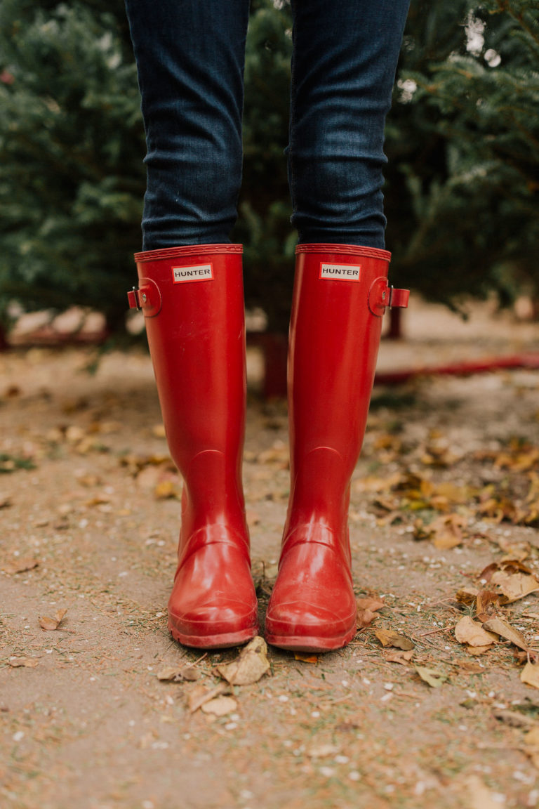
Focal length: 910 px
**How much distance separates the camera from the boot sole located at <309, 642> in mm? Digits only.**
910

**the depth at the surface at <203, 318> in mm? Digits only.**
991

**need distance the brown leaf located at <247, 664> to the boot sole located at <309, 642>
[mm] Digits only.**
65

